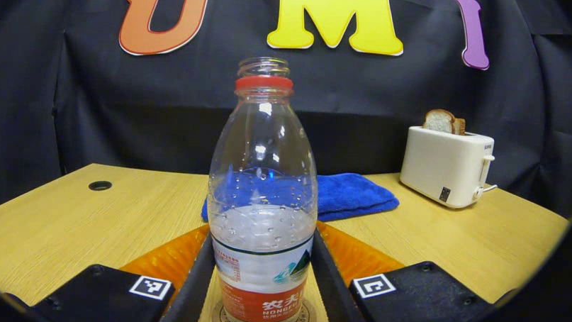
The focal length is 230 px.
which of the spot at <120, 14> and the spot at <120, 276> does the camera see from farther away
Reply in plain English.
The farther one is the spot at <120, 14>.
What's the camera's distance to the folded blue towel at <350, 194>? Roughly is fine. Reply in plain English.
370 millimetres from the camera.
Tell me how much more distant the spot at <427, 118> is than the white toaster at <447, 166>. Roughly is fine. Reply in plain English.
My estimate is 88 millimetres.
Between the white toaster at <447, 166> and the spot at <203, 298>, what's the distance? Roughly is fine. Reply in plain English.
Somewhere around 430 millimetres.
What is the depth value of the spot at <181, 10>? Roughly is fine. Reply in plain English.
It's roughly 387 millimetres from the lens.
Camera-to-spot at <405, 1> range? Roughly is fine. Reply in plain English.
385 millimetres, roughly.
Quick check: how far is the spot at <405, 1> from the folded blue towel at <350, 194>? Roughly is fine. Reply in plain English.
Close to 570 millimetres.
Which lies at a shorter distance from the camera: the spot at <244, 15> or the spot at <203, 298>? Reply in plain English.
It looks like the spot at <203, 298> is nearer.
